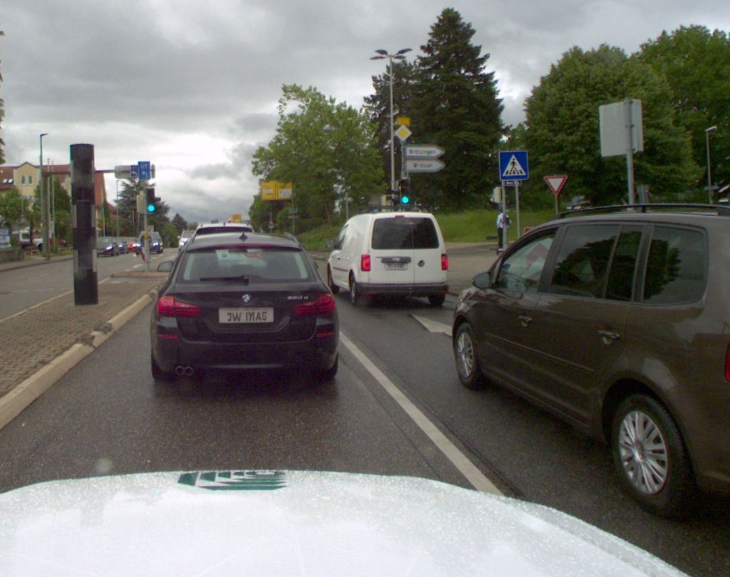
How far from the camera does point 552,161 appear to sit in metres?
54.6

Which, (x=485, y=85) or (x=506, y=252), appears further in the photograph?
(x=485, y=85)

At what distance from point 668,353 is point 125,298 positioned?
10.7 metres

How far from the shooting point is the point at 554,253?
16.7ft

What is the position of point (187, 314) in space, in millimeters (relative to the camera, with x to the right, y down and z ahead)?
(-1580, 230, 5603)

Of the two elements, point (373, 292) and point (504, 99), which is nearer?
point (373, 292)

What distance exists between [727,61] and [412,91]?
103 ft

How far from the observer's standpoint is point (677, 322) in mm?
3725

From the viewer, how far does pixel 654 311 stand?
13.0 ft

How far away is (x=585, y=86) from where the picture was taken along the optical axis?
2146 inches

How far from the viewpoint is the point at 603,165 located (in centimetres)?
5732

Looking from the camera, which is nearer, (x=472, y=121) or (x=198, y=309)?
(x=198, y=309)

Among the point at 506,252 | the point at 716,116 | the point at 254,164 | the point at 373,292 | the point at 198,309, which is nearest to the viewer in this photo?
the point at 198,309

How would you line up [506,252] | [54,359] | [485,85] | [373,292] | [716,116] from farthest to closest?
1. [716,116]
2. [485,85]
3. [373,292]
4. [54,359]
5. [506,252]

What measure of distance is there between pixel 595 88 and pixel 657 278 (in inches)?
2454

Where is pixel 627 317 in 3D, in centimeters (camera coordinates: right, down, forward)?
(137, 13, 403)

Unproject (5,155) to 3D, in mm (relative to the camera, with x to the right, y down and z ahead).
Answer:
(-23285, -8368, 38142)

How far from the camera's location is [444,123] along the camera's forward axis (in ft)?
193

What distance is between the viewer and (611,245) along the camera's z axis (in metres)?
4.41

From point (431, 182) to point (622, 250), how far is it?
197 feet

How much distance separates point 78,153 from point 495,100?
53.6 m

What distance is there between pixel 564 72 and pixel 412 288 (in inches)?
1963

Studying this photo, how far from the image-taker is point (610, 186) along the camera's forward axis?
182ft
